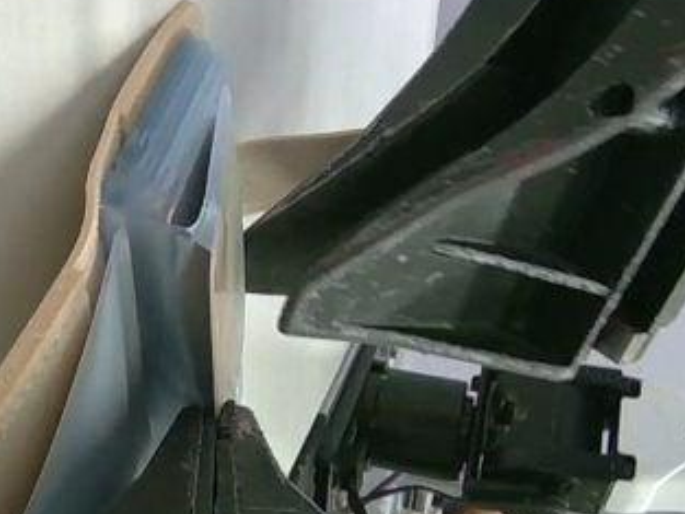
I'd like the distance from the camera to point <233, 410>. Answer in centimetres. 13.9
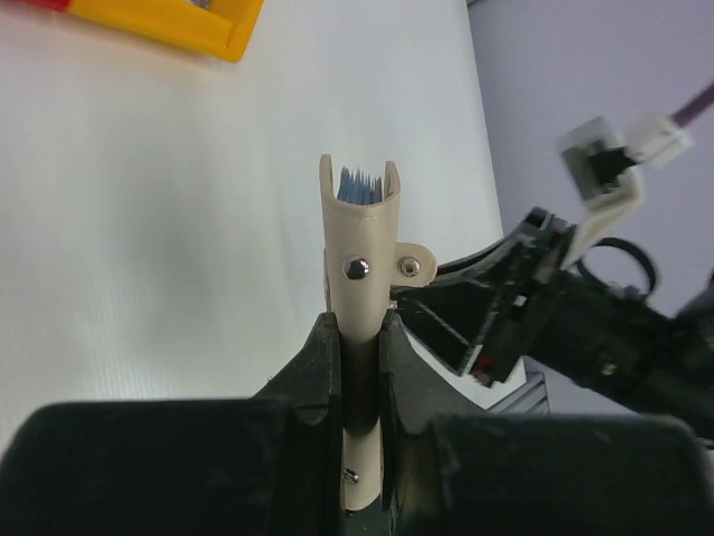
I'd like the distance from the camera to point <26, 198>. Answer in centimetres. 24.9
